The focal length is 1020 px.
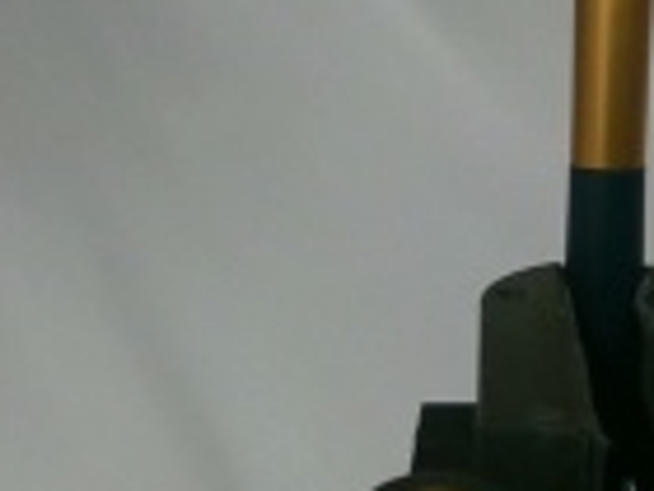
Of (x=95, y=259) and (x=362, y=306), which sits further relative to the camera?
(x=95, y=259)

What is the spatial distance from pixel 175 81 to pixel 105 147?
0.084 feet

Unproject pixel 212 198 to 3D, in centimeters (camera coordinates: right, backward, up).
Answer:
(-2.7, -26.3, 1.1)

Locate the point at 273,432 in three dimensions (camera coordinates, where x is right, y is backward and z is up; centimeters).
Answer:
(-1.1, -22.9, -4.1)

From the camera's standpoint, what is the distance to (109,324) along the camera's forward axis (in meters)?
0.250

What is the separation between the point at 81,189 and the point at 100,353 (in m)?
0.047

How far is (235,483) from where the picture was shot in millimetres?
224

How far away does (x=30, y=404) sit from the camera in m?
0.244

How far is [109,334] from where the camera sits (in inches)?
9.80

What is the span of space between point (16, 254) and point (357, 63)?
9.8 cm

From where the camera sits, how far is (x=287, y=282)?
0.247m

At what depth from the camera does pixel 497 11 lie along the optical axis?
27.7cm

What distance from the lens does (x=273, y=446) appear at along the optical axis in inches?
8.94

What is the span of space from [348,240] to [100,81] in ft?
0.283

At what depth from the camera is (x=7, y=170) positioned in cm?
27.9

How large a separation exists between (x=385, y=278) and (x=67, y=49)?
116 mm

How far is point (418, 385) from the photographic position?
0.227 metres

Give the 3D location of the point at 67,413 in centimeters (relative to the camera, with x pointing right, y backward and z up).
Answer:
(-5.7, -24.1, -3.8)

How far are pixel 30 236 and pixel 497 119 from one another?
11.9 centimetres
